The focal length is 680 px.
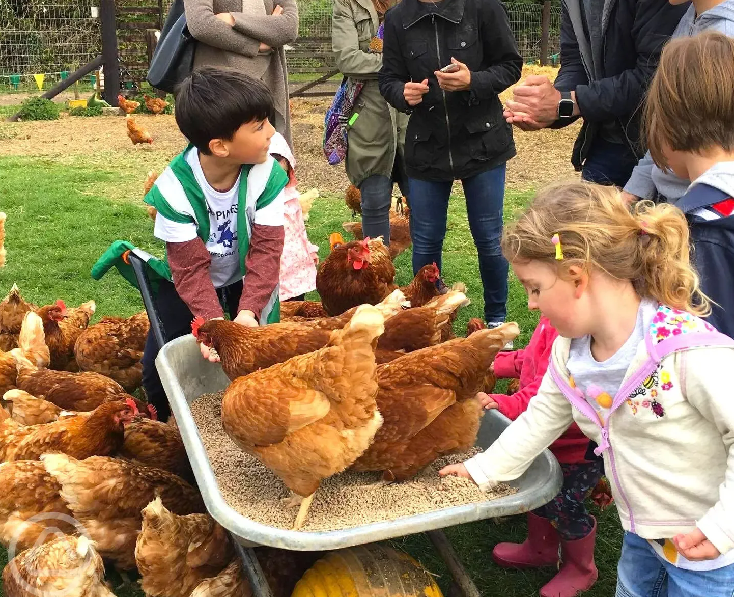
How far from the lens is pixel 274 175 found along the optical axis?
8.89 feet

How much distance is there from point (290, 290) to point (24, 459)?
4.51ft

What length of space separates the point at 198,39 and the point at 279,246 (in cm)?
154

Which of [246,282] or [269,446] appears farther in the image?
[246,282]

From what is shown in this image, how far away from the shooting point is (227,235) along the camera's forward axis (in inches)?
108

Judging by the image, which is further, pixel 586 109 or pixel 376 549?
pixel 586 109

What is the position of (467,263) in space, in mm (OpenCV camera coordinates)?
(829, -293, 5643)

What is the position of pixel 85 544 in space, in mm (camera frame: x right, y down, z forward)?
(-856, 748, 2084)

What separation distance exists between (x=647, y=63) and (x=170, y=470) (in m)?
2.47

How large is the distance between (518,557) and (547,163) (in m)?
7.11

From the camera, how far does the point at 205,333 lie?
92.5 inches

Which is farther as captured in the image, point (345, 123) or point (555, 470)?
point (345, 123)

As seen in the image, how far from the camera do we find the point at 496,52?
3.42 metres

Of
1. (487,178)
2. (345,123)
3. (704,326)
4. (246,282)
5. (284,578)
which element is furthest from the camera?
(345,123)

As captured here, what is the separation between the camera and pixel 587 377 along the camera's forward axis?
1611 millimetres

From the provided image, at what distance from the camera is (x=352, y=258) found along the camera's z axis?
10.7 feet

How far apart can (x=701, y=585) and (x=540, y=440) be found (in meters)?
0.48

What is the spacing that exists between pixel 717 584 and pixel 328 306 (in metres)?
2.13

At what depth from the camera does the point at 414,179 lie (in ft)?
12.0

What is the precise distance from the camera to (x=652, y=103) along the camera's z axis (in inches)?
68.8

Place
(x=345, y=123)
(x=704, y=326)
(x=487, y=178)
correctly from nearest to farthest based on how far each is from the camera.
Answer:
(x=704, y=326) < (x=487, y=178) < (x=345, y=123)

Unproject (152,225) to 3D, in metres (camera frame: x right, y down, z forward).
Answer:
(-2.04, -0.70, 6.54)

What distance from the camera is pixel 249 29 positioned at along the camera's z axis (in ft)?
11.9
